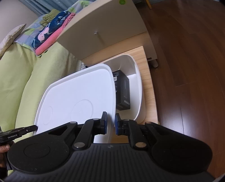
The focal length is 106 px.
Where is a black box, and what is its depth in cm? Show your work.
Position in the image: (123, 89)
Endpoints: (120, 69), (124, 110)
Apparent span = sqrt((124 - 120)^2 + (110 - 69)^2) = 41 px
True span: about 14.7 cm
Distance = focal length * true span / apparent span = 106 * 14.7 / 41 = 38.0 cm
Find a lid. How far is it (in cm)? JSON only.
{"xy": [79, 95], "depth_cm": 20.6}
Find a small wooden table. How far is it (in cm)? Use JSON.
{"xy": [150, 89], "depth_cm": 36.0}
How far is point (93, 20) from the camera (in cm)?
36.2
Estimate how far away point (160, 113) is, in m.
0.489
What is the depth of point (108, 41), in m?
0.462
